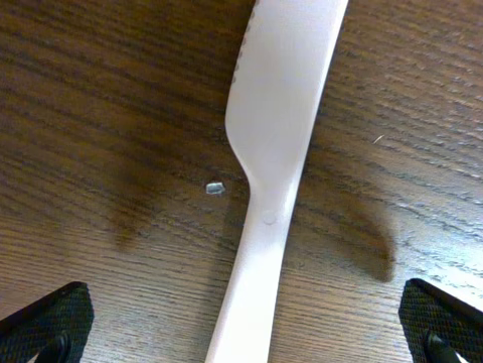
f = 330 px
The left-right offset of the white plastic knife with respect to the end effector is 1.1 cm to the right.
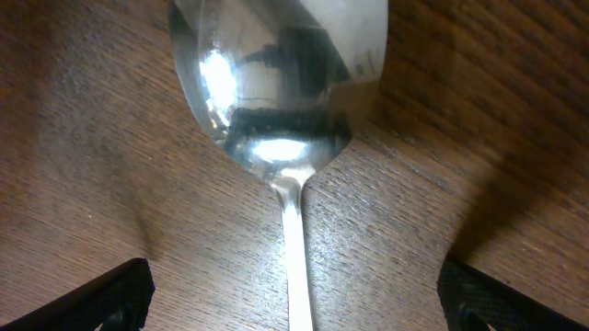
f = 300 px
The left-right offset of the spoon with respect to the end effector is 0.2 cm to the left.
